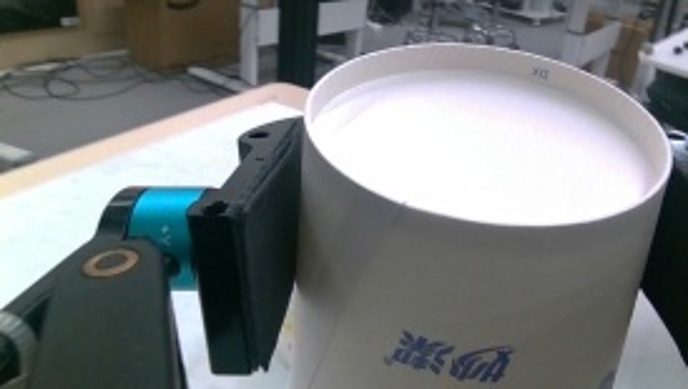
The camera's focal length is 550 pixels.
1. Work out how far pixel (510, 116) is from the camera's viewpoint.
9.4 cm.
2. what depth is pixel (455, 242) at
6.9 cm.
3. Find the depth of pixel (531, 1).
437.7 cm.
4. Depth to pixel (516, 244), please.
6.8 cm.
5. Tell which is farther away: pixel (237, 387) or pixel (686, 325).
Pixel (237, 387).
